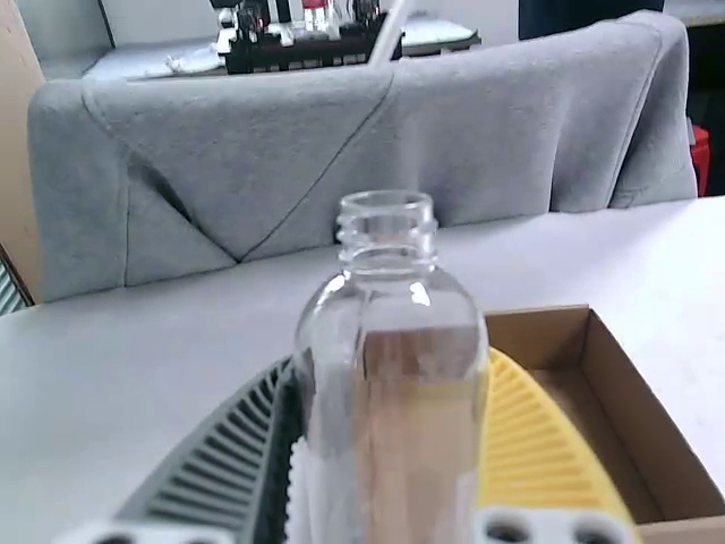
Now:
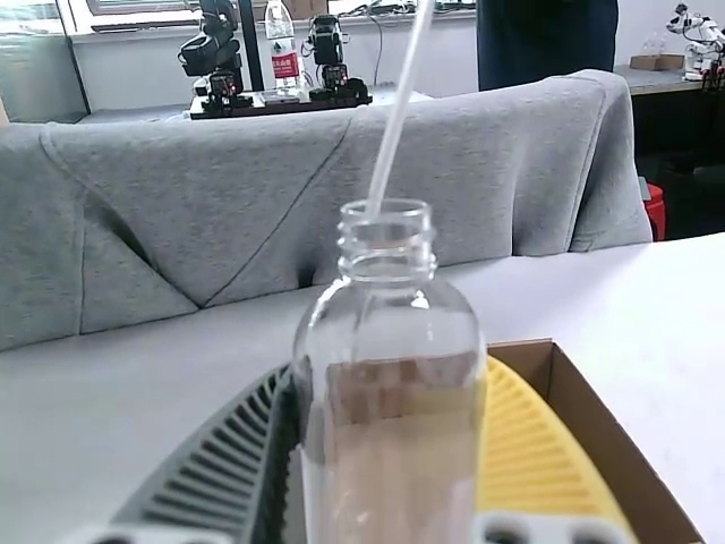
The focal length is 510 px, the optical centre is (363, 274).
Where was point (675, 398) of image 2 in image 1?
[709, 363]
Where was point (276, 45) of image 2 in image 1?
out of view
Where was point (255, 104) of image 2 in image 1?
[283, 42]
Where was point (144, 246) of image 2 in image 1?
[185, 203]
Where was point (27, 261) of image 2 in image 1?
[74, 217]
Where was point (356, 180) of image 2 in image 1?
[396, 139]
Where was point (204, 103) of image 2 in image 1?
[231, 41]
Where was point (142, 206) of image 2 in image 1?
[183, 166]
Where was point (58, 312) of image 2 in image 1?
[104, 264]
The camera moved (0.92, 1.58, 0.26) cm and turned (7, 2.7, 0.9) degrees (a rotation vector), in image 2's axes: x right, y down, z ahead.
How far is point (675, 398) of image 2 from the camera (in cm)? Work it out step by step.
Match in image 1: (709, 363)
Lens distortion: small
With the camera's turn undone = (709, 363) rotated by (-7, -2.7, -0.9) degrees = (686, 420)
Shift in y = 420 − 398 = 22 px
Pixels from centre = 420 − 274 = 146 px
Depth = (focal length × move down − pixels from centre × move ahead) / shift = (510 × 1.58 − 146 × 0.26) / 22 = (805.8 − 37.96) / 22 = 767.84 / 22 = 34.9 cm
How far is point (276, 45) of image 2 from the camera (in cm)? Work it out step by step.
Match in image 1: out of view, so can't triangulate
Depth ≈ 116.8 cm
